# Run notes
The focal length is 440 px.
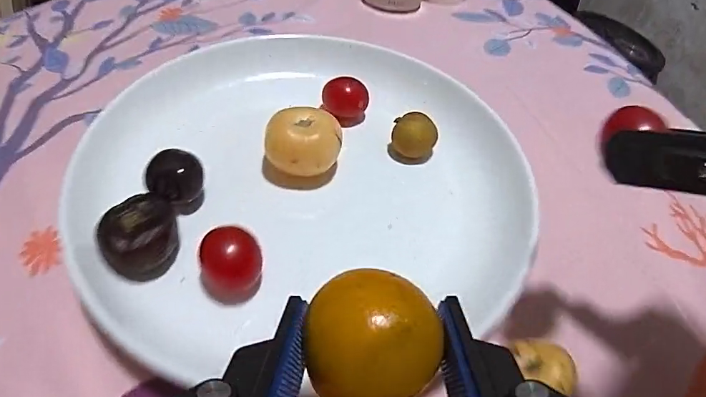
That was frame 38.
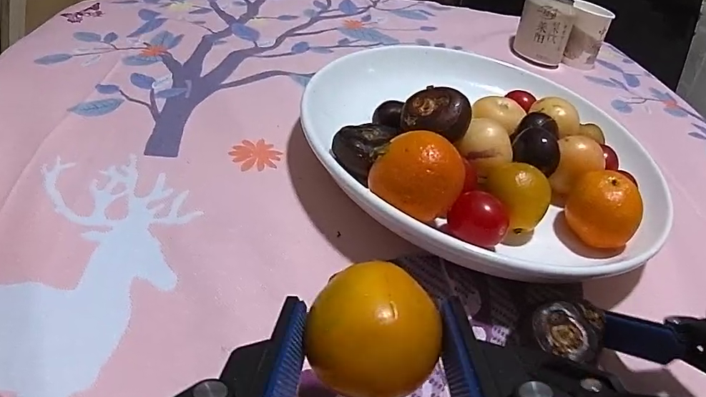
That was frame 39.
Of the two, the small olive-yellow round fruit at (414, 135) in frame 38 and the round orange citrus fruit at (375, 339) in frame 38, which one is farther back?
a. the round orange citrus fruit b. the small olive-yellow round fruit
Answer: b. the small olive-yellow round fruit
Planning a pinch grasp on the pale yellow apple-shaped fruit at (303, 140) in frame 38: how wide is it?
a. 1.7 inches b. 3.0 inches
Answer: a. 1.7 inches
